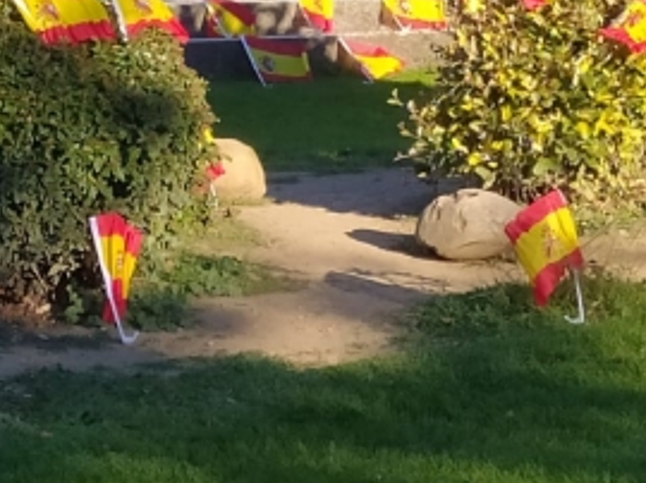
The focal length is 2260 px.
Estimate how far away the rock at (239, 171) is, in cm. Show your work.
Edge pixels: (235, 138), (235, 205)
Physical size ≈ 36.7 cm
Size in the image = 205 − 138 = 67 px
Depth = focal length × physical size ÷ size in the image = 2260 × 36.7 ÷ 67 = 1237.9 cm
